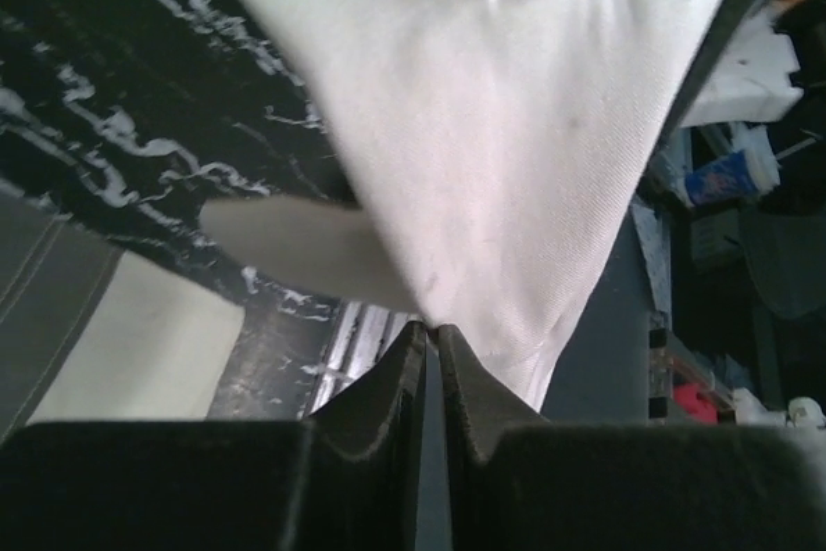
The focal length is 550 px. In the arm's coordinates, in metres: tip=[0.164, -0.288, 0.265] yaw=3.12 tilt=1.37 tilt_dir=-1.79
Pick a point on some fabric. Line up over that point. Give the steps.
Fabric: at (494, 114)
Where the gripper would land: (129, 421)
Offset right in the image ≈ -0.020 m (measured in the arm's xy plane; from this camera angle, the point appears right of the landing spot)
Offset up in the image ≈ 0.040 m
Image right, in the arm's axes = (cos(yaw), sin(yaw)) = (cos(3.12), sin(3.12)) = (-1.000, 0.022)
Image up, in the arm's axes = (-sin(yaw), cos(yaw)) = (-0.022, -1.000)
Move = offset right × image right + offset up × image up = -0.020 × (-1.000, 0.022) + 0.040 × (-0.022, -1.000) = (0.019, -0.040) m
Goal = tip + move = (0.164, -0.288) + (0.019, -0.040) = (0.183, -0.328) m
Distance to move = √(0.019² + (-0.040)²) = 0.044 m
Lined up to begin with (within 0.02 m)? 0.044 ≥ 0.02, so no
